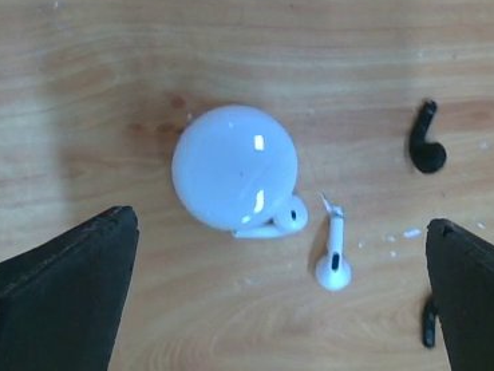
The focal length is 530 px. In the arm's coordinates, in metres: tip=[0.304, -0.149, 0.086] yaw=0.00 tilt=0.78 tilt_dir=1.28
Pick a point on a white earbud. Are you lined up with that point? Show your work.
White earbud: pixel (291, 217)
Going straight down, the gripper lands at: (243, 191)
Gap right in the picture: about 0.022 m
Gap up in the picture: about -0.014 m
Picture right, in the arm's axes = (cos(yaw), sin(yaw)) = (cos(0.00), sin(0.00)) = (1.000, 0.000)
Picture up, in the arm's axes = (-sin(yaw), cos(yaw)) = (0.000, 1.000)
Move = gap right * picture right + gap up * picture up = 0.022 * (1.000, 0.000) + (-0.014) * (0.000, 1.000) = (0.022, -0.014) m
New position = tip + move = (0.304, -0.149) + (0.022, -0.014) = (0.326, -0.163) m
Length of the move = sqrt(0.022^2 + (-0.014)^2) = 0.026 m
Lined up (within 0.02 m)? 0.026 >= 0.02, so no
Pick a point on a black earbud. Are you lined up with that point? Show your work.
Black earbud: pixel (427, 156)
Going straight down, the gripper lands at: (243, 191)
Gap right in the picture: about 0.085 m
Gap up in the picture: about 0.011 m
Picture right, in the arm's axes = (cos(yaw), sin(yaw)) = (cos(0.00), sin(0.00)) = (1.000, 0.000)
Picture up, in the arm's axes = (-sin(yaw), cos(yaw)) = (0.000, 1.000)
Move = gap right * picture right + gap up * picture up = 0.085 * (1.000, 0.000) + 0.011 * (0.000, 1.000) = (0.085, 0.011) m
New position = tip + move = (0.304, -0.149) + (0.085, 0.011) = (0.389, -0.138) m
Length of the move = sqrt(0.085^2 + 0.011^2) = 0.086 m
Lined up (within 0.02 m)? 0.086 >= 0.02, so no
